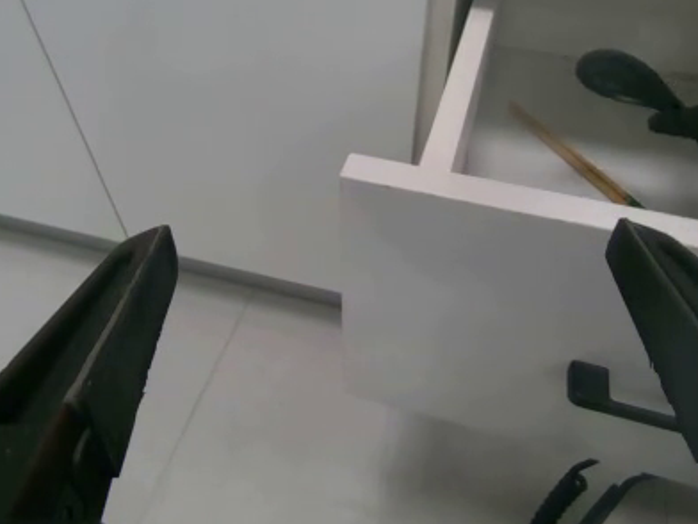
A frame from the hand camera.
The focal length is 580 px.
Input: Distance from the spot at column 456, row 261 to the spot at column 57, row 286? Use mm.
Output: ~783 millimeters
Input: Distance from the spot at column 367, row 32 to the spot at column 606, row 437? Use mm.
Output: ~346 millimeters
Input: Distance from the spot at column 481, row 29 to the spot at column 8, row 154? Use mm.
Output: ~594 millimeters
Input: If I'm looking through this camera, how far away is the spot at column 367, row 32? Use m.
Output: ~0.468 meters
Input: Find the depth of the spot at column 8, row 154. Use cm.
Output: ~71.1 centimeters
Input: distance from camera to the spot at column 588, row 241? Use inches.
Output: ~9.2 inches
